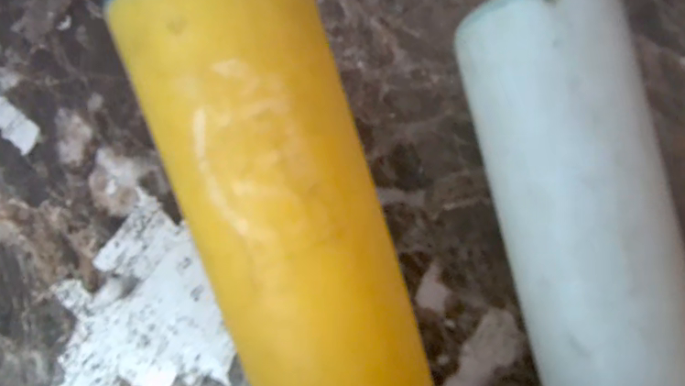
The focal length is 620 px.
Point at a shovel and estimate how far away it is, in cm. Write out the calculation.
Pixel: (291, 228)
Edges: (240, 364), (412, 307)
Size in pixels = √((412 - 240)² + (364 - 307)²) = 181 px
True size ≈ 2.1 cm
Depth = focal length · true size / size in pixels = 620 · 2.1 / 181 = 7.2 cm
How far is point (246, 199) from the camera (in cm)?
6.6
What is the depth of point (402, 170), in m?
0.109
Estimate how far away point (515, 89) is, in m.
0.084
